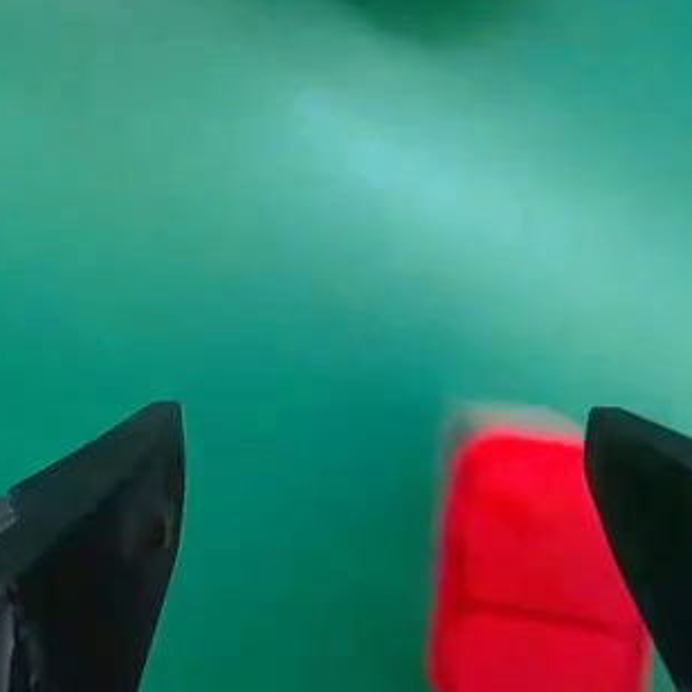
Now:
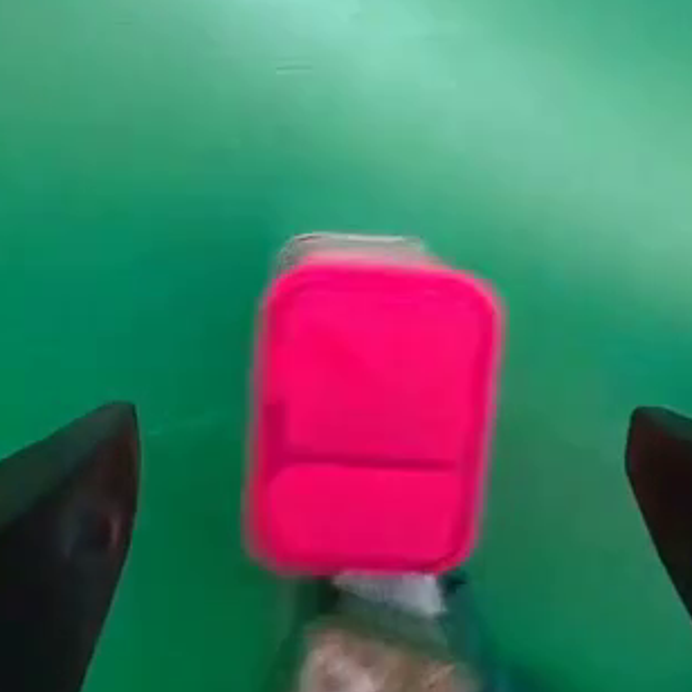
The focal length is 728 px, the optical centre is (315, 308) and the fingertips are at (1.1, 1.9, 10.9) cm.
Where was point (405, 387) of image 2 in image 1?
[578, 550]
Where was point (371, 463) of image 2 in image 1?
[545, 620]
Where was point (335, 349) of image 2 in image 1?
[515, 509]
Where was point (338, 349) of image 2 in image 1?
[517, 509]
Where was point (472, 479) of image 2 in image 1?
[642, 648]
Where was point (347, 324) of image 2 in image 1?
[526, 487]
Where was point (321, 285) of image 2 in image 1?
[504, 451]
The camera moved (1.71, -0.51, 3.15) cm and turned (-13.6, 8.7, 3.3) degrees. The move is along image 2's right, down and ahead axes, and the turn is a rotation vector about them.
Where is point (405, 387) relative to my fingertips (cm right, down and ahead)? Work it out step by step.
Same point in image 1: (578, 550)
Lens distortion: small
Corrected for the turn = (578, 550) rotated by (13.6, -8.7, -3.3) degrees = (457, 352)
Parallax in x = 457 − 405 = 52 px
Pixels from centre = 457 − 315 = 142 px
Depth = (focal length × move right − pixels from centre × move ahead) / parallax = (728 × 1.71 − 142 × 3.15) / 52 = (1244.88 − 447.3) / 52 = 797.58 / 52 = 15.3 cm
Right of the camera = (x − centre x) × depth / focal length = (405 − 315) × 15.3 / 728 = 1.9 cm
Down from the camera = (y − centre y) × depth / focal length = (387 − 308) × 15.3 / 728 = 1.7 cm
Offset = (right, down, depth) − fingertips = (1.9, 1.7, 15.3) − (1.1, 1.9, 10.9) = (0.8, -0.2, 4.4) cm
Between the fingers? no
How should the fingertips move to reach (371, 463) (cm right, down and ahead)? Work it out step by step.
Same point in image 1: (545, 620)
Lens distortion: small
Corrected for the turn = (545, 620) rotated by (13.6, -8.7, -3.3) degrees = (428, 415)
Parallax in x = 428 − 371 = 57 px
Pixels from centre = 428 − 315 = 113 px
Depth = (focal length × move right − pixels from centre × move ahead) / parallax = (728 × 1.71 − 113 × 3.15) / 57 = (1244.88 − 355.95) / 57 = 888.93 / 57 = 15.6 cm
Right of the camera = (x − centre x) × depth / focal length = (371 − 315) × 15.6 / 728 = 1.2 cm
Down from the camera = (y − centre y) × depth / focal length = (463 − 308) × 15.6 / 728 = 3.3 cm
Offset = (right, down, depth) − fingertips = (1.2, 3.3, 15.6) − (1.1, 1.9, 10.9) = (0.1, 1.4, 4.7) cm
Between the fingers? no
